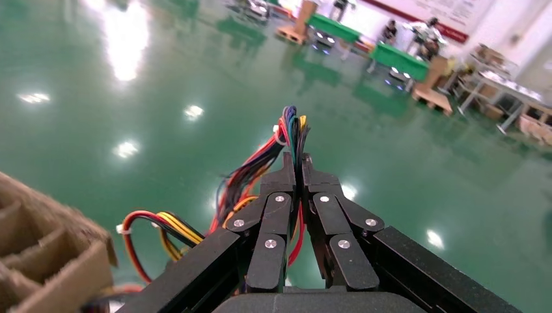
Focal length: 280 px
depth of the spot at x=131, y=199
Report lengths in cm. 173.7 cm.
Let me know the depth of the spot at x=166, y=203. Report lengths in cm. 180.3 cm.
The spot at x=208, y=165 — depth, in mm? 2205 mm.
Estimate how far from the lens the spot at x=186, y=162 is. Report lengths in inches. 84.9 in.
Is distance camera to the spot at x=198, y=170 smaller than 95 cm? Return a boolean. False
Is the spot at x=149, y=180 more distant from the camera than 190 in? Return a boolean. False
